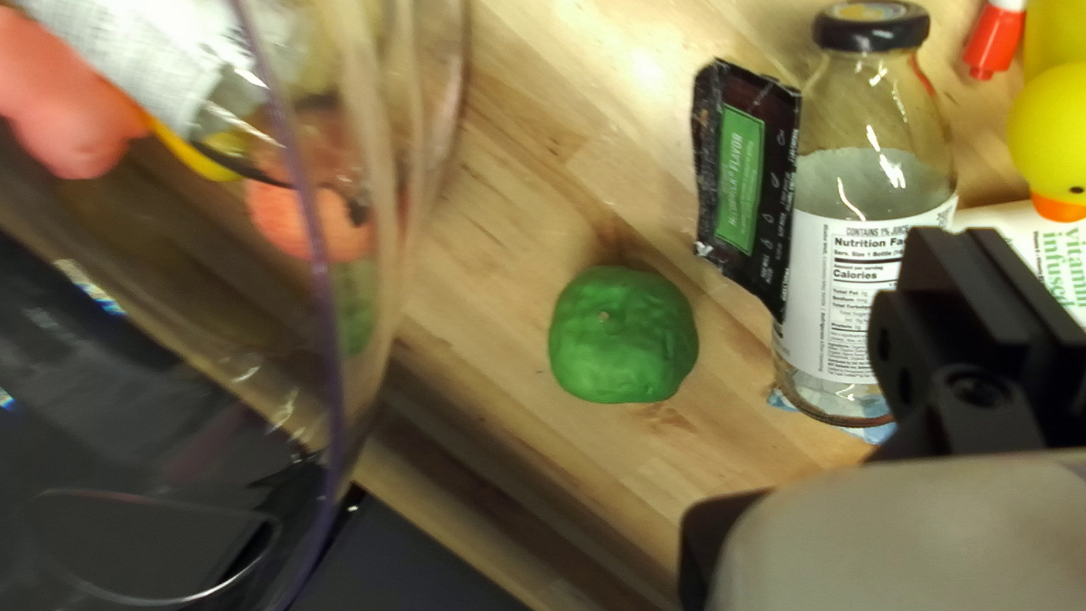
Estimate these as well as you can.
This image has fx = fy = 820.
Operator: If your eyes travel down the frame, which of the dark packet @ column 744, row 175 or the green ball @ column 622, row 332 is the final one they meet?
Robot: the green ball
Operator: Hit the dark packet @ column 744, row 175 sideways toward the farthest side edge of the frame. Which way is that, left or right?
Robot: left
